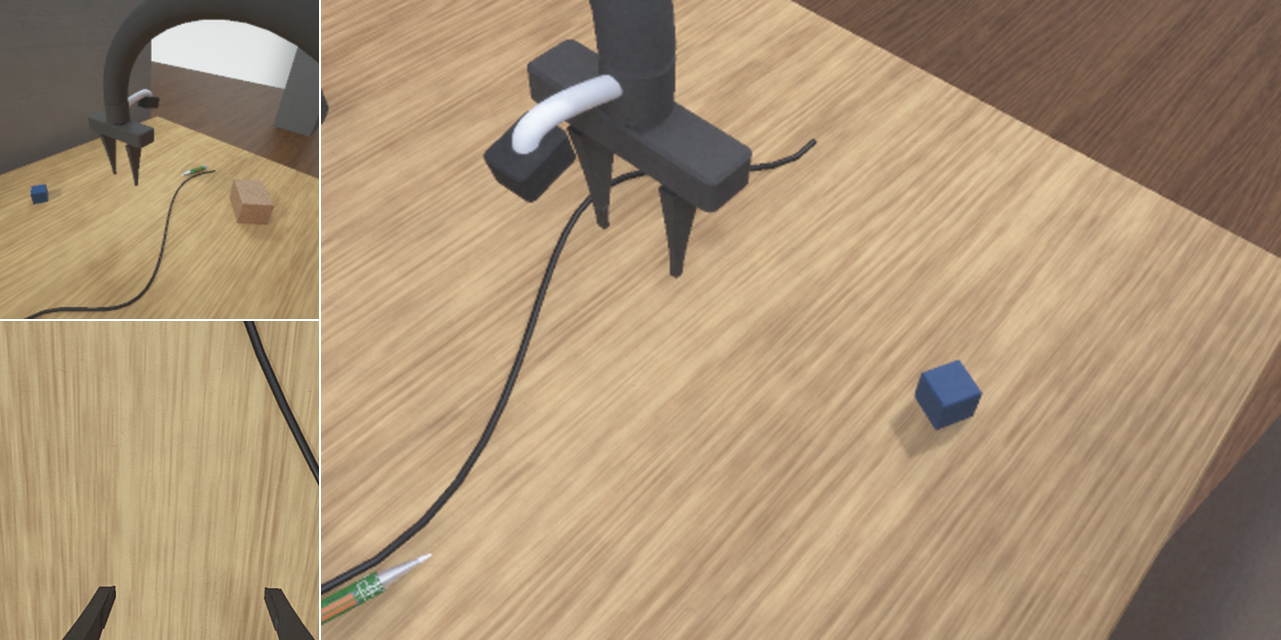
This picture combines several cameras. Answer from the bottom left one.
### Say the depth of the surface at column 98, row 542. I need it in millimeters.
271 millimeters

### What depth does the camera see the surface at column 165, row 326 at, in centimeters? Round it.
24 centimeters

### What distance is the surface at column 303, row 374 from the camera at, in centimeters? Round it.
24 centimeters

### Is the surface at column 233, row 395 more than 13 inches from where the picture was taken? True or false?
false

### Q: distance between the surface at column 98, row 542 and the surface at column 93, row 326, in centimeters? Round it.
15 centimeters

